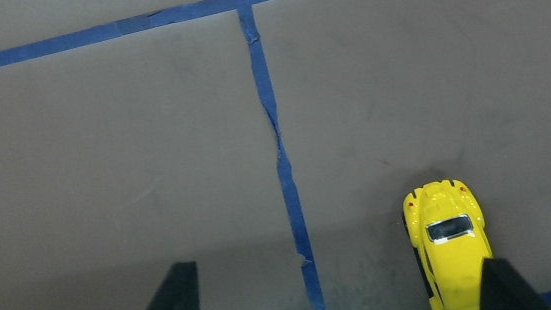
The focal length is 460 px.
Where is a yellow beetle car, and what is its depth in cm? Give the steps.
Position in the image: (443, 218)
Edge pixels: (421, 272), (490, 250)
Span in pixels = sqrt((490 - 421)^2 + (272 - 250)^2) = 72 px
Actual span: about 4.4 cm
Depth = focal length * actual span / span in pixels = 460 * 4.4 / 72 = 28.1 cm
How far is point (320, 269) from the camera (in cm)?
31.7
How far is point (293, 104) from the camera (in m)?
0.304
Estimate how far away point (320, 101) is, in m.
0.303
